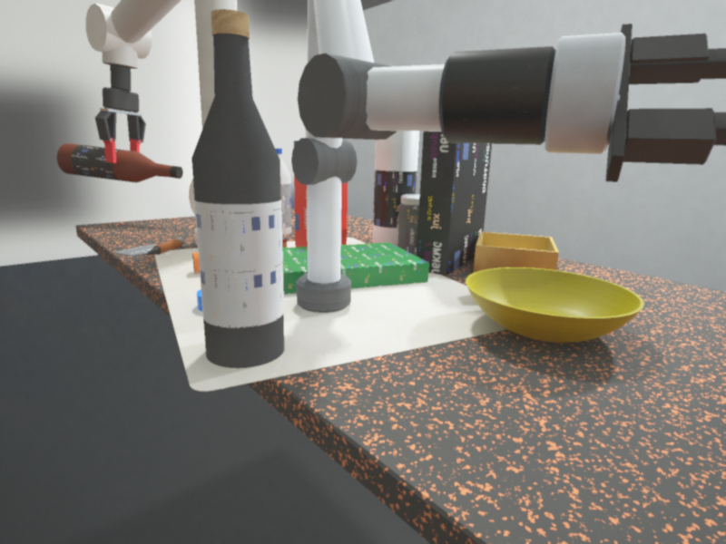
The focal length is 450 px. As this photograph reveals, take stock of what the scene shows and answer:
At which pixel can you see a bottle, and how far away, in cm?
(238,211), 37.8 cm

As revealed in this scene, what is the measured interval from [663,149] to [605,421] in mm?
217

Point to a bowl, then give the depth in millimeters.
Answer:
(553, 300), 582 millimeters

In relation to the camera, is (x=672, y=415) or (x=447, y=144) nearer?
(x=672, y=415)

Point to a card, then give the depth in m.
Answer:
(136,250), 0.851 m

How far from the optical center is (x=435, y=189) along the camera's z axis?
2.342 ft

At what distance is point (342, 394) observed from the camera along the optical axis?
14.80 inches

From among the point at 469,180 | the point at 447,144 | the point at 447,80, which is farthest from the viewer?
the point at 469,180

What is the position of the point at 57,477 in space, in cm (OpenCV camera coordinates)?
(-104.8, 70.5, 155.2)

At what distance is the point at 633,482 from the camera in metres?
0.284

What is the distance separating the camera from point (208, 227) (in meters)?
0.385

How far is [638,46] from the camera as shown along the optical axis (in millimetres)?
267

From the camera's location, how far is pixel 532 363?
441 millimetres

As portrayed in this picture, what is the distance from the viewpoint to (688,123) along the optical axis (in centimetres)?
22.4

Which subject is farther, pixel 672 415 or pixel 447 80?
pixel 672 415

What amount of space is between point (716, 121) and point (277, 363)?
1.194 ft

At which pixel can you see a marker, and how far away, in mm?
(166,247), 837 mm

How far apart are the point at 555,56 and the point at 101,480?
183.6cm

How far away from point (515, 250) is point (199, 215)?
508mm

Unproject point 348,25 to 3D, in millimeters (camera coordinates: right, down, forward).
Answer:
(-11, -187, 344)

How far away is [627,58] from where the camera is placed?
0.861ft
